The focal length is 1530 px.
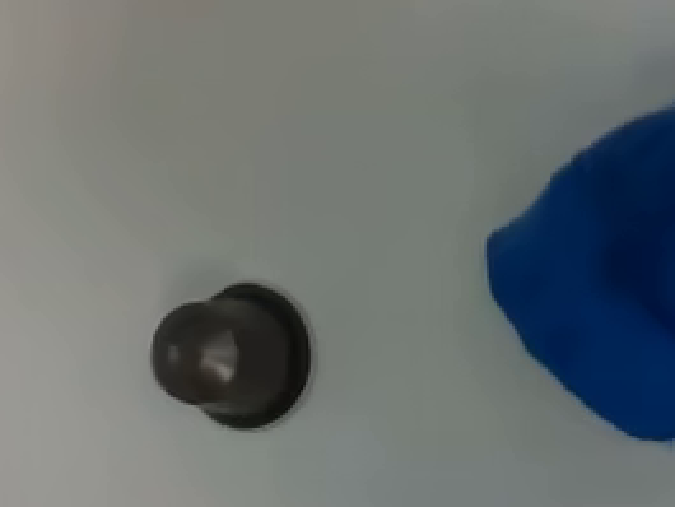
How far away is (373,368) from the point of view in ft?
1.27

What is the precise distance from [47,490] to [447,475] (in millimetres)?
120

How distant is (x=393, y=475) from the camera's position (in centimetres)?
37.9

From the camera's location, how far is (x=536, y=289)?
0.33 meters

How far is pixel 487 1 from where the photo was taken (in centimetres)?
39.1

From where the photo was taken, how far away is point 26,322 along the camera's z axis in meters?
0.44

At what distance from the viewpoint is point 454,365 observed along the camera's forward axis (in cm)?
37.7

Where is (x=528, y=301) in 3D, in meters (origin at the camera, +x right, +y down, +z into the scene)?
(0.041, 0.010, 0.331)

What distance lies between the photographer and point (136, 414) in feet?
1.38

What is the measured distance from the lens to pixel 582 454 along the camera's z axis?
0.36 metres

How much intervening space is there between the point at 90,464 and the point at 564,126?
0.16 meters

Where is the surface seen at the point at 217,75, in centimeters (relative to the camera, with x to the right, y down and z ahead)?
(-3.2, -4.8, 42.4)

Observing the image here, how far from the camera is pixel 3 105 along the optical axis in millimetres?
457

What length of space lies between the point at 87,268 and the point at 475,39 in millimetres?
128

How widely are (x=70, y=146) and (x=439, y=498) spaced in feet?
0.50

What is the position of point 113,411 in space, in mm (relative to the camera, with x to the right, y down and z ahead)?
(-61, 43, 423)
